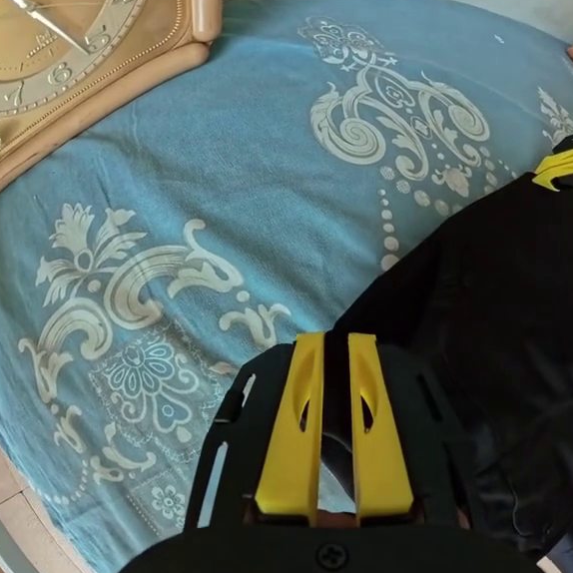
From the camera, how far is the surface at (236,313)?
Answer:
The surface at (236,313) sits about 24.7 cm away.
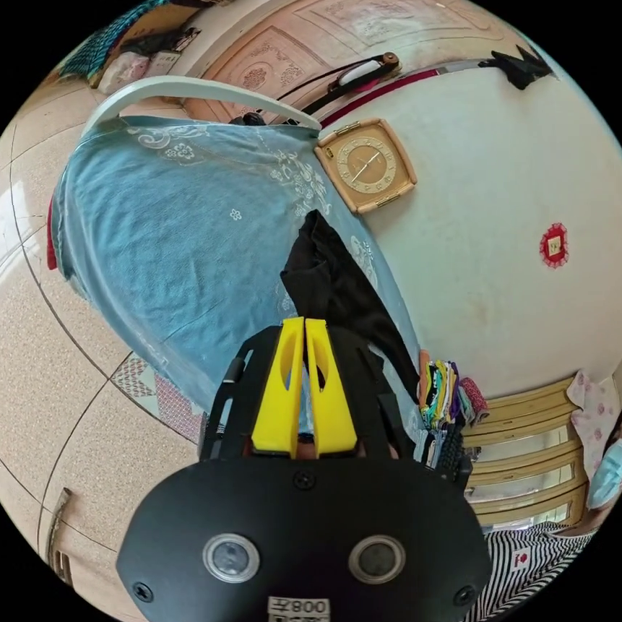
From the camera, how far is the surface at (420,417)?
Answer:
The surface at (420,417) sits about 105.9 cm away.
